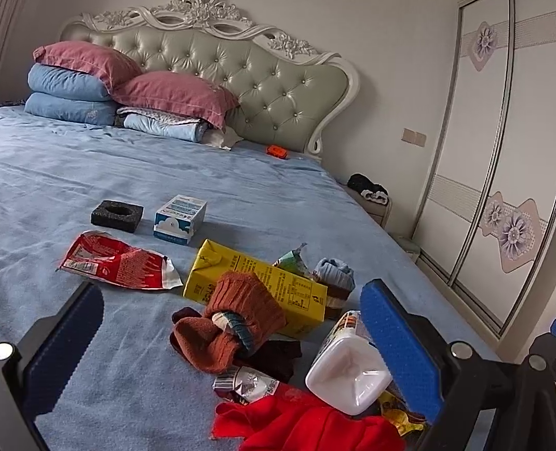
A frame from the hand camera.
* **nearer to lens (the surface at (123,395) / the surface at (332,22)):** surface at (123,395)
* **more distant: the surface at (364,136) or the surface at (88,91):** surface at (364,136)
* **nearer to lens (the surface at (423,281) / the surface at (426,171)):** surface at (423,281)
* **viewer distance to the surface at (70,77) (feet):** 4.2
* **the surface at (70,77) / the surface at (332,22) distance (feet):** 5.5
